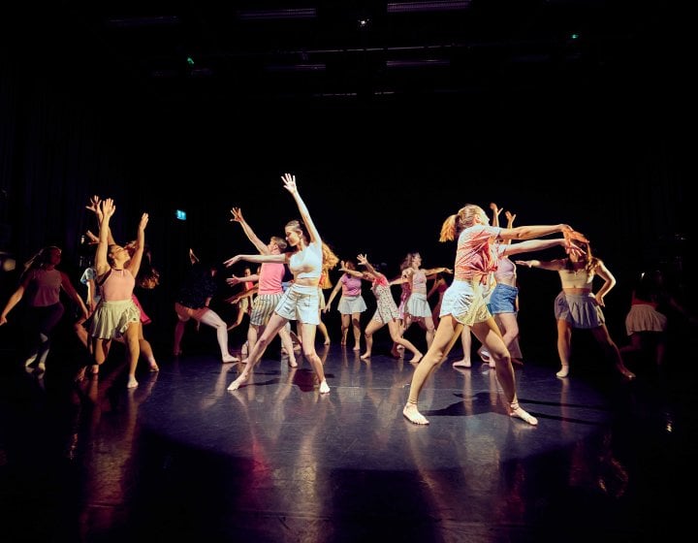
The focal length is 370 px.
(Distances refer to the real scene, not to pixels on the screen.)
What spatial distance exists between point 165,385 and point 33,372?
6.96 ft

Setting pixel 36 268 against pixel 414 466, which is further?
pixel 36 268

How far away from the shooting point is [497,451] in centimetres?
257

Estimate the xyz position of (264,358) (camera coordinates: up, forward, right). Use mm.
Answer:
(-1606, 6918, -1570)

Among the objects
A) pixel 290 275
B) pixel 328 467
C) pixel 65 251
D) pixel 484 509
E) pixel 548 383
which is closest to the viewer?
pixel 484 509

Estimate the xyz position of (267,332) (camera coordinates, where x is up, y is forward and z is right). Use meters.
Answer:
(-0.67, 4.14, -0.91)

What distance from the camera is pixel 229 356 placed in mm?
6242

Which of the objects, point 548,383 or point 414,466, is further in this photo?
point 548,383

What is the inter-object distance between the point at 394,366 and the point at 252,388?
2494 mm

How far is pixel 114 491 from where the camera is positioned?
6.54 feet

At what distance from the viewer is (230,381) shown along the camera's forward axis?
484cm

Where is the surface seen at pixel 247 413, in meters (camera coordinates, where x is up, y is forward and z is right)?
(-1.31, 3.46, -0.94)

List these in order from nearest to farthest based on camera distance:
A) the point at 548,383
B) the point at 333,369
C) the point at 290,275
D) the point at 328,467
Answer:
the point at 328,467 < the point at 548,383 < the point at 333,369 < the point at 290,275

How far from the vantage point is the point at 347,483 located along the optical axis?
83.1 inches

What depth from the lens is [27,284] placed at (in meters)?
5.34

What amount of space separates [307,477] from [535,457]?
1512mm

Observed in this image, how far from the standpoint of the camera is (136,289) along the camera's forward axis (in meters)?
9.35

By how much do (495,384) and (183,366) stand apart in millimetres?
4569

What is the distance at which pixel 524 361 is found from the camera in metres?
6.48

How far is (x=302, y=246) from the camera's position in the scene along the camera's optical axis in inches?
167

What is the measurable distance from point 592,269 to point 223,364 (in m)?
5.61

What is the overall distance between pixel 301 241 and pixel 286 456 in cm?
232

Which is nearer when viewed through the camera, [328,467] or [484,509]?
[484,509]
